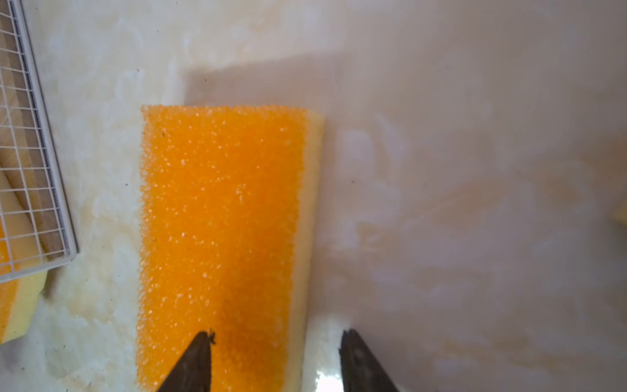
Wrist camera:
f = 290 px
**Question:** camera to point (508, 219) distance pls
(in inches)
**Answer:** About 3.3 in from the camera.

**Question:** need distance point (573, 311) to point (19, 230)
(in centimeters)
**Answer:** Close to 25.5 cm.

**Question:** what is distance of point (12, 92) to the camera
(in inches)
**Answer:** Approximately 6.4 in.

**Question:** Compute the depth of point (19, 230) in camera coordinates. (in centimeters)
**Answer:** Estimated at 15.3 cm.

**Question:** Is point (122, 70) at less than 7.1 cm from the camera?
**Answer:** no

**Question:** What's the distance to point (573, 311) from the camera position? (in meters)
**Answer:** Somewhere near 0.082 m.

